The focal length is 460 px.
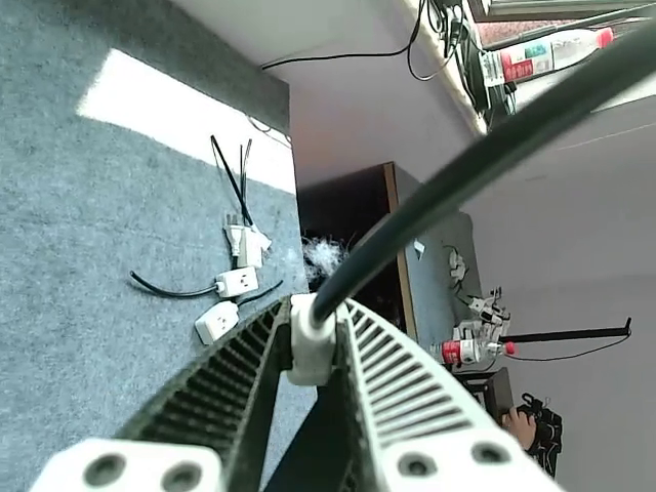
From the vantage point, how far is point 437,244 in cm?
140.1

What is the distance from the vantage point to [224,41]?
61.9 cm

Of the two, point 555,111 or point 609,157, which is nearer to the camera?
point 555,111

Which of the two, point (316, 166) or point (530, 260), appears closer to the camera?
point (316, 166)

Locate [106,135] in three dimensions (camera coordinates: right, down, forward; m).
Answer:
(-0.211, -0.106, 0.441)

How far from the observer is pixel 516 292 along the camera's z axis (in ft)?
5.538

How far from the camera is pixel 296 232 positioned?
70.5 cm

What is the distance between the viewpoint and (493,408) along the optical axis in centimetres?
142.3

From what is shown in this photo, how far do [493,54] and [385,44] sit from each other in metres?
0.246

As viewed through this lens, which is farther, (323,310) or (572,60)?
(572,60)

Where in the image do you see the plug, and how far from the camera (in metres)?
(309,354), 0.124 metres

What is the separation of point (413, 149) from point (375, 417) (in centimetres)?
101.9

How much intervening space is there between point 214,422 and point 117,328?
367 mm

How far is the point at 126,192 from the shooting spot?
0.449 metres

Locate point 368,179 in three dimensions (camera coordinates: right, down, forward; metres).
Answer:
(0.110, -0.185, 1.268)

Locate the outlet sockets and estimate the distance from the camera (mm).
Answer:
(237, 282), 536 mm

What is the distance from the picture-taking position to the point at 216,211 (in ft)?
1.825

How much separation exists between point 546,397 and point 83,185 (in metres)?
1.708

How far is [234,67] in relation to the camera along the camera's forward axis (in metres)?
0.639
